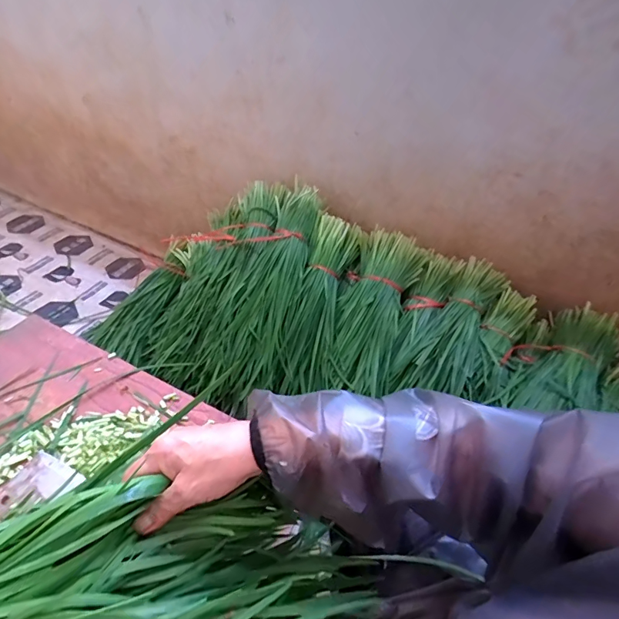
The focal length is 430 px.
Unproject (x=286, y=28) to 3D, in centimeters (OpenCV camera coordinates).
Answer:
(-5.0, -61.7, 94.6)

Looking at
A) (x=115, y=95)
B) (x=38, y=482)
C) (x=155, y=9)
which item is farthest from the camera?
(x=115, y=95)

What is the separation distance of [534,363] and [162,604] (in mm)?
840

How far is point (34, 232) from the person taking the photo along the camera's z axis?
5.499ft

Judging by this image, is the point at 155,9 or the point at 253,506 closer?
the point at 253,506

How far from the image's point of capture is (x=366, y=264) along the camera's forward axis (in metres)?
1.03

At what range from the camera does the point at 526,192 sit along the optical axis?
2.945ft

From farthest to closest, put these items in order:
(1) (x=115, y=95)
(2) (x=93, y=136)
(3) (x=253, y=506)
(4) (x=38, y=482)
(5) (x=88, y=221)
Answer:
(5) (x=88, y=221) > (2) (x=93, y=136) > (1) (x=115, y=95) > (4) (x=38, y=482) > (3) (x=253, y=506)

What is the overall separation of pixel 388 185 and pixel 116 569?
937 millimetres

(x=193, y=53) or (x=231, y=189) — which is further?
(x=231, y=189)

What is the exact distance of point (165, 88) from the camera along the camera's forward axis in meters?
1.20

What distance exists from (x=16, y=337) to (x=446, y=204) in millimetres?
912

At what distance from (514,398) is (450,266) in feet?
1.05

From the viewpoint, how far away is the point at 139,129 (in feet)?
4.32

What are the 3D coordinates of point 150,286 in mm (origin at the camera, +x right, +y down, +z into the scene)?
(-466, -67, 1264)

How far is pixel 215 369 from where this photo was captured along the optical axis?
36.65 inches

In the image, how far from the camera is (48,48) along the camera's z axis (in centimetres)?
130.5

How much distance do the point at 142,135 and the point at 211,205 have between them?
29.7cm

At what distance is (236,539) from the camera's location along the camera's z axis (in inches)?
14.43

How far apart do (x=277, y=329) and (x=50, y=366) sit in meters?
0.42

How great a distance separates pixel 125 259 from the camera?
1.58m

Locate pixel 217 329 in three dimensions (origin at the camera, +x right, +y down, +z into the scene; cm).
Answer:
(-20.5, 4.5, 95.8)

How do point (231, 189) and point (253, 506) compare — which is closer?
point (253, 506)
